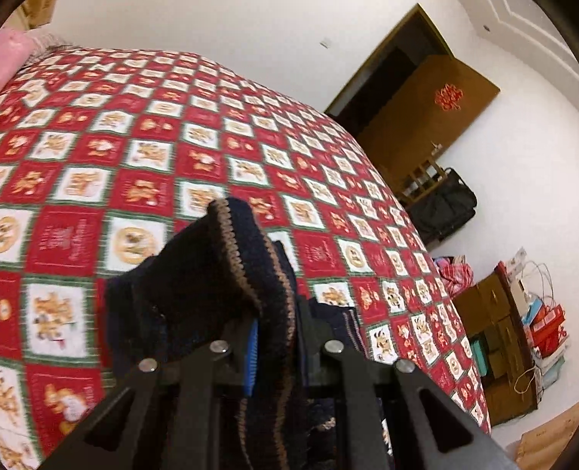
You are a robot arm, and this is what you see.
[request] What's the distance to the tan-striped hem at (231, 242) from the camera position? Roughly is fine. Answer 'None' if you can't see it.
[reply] 96 mm or so.
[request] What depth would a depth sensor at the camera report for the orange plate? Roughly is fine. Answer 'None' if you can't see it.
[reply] None
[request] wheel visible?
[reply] No.
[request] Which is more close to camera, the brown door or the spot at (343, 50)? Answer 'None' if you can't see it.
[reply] The spot at (343, 50) is closer.
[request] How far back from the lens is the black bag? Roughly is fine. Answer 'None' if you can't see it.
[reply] It's about 1768 mm away.
